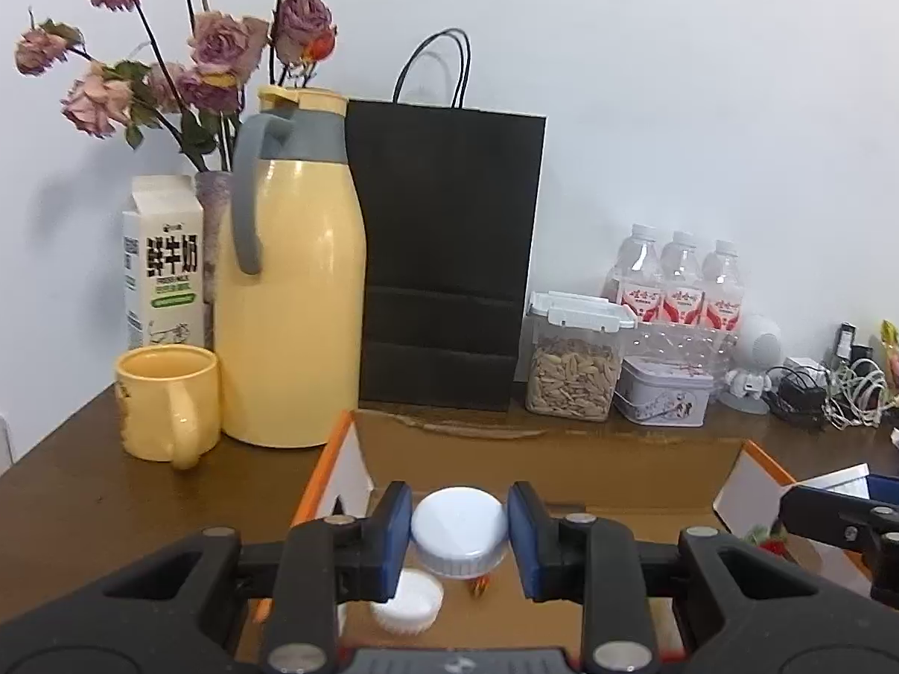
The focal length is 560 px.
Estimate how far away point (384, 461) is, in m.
0.424
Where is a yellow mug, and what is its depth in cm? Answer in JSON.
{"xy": [165, 387], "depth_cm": 39.9}
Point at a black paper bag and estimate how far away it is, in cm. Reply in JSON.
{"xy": [447, 182], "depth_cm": 57.1}
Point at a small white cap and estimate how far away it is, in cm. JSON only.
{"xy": [413, 609], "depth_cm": 28.9}
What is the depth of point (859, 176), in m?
0.693
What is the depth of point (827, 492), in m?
0.163
